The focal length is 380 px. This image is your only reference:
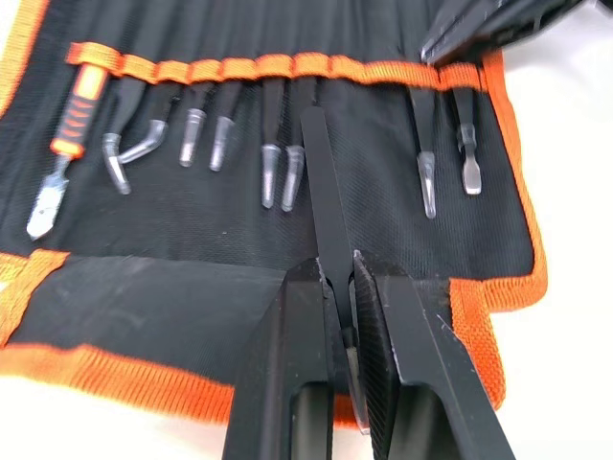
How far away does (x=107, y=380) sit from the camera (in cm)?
10.9

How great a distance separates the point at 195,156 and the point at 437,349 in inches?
4.85

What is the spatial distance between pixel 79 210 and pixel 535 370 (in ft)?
0.566

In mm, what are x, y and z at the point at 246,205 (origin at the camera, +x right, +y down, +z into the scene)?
(-23, -9, 143)

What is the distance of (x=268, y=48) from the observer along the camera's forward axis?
0.171 meters

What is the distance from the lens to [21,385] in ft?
0.392

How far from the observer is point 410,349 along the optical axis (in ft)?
0.202

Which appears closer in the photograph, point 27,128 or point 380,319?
point 380,319

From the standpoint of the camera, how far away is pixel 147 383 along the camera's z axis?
0.110m

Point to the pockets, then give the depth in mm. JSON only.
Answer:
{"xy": [288, 73], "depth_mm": 164}

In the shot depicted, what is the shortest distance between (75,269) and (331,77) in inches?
5.03

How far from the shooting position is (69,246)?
0.455ft

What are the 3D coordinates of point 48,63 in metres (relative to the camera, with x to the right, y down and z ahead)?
(-0.116, -0.075, 0.167)

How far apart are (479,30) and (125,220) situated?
15.6 cm

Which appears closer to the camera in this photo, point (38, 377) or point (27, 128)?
point (38, 377)

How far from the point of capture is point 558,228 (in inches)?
5.47

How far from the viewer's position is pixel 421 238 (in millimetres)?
136

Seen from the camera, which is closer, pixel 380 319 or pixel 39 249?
pixel 380 319
